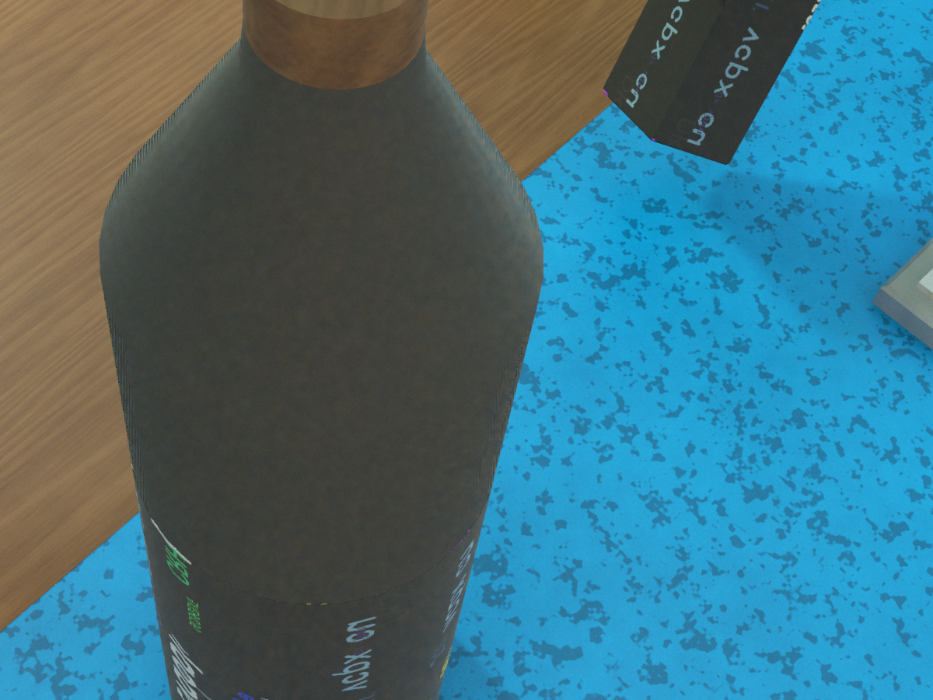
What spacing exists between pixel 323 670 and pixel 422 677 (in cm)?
5.0

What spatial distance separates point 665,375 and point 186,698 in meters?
0.22

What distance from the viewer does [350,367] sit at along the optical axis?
0.918ft

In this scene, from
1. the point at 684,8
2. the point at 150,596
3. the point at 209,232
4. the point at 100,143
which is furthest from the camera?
the point at 100,143

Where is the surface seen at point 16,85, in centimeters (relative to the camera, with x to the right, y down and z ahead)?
(-17.9, -10.6, 62.1)

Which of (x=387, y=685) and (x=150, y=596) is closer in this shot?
(x=387, y=685)

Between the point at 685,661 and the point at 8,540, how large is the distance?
229 millimetres

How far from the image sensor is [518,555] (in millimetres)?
534

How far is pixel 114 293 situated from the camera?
29.5cm

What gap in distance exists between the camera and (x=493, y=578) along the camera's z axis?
1.735 ft

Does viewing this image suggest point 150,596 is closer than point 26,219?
Yes

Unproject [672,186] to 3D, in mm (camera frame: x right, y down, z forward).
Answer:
(83, -66, 628)

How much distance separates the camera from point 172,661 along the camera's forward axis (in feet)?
1.44

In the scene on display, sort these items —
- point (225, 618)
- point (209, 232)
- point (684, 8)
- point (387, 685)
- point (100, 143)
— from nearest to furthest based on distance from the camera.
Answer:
point (209, 232), point (225, 618), point (387, 685), point (684, 8), point (100, 143)

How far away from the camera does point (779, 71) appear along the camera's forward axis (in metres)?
0.58

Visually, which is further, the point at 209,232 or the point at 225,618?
the point at 225,618

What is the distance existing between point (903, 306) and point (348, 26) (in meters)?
0.40

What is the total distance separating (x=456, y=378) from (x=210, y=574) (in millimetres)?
95

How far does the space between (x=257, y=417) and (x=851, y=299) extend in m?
0.37

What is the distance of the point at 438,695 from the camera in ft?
1.61

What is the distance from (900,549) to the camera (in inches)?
21.68

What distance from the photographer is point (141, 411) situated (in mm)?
313

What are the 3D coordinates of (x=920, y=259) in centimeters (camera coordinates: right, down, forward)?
(17.6, -3.5, 60.3)
